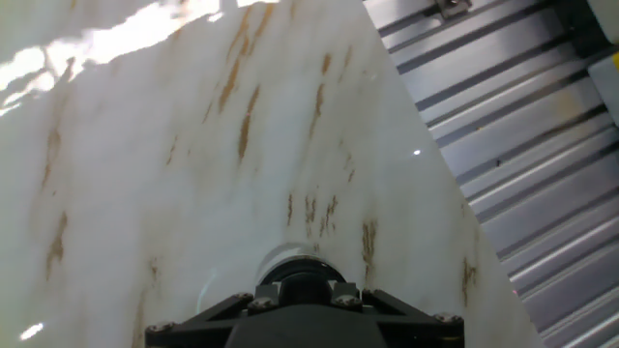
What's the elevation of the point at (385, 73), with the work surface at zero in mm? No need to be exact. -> It's 0 mm up.
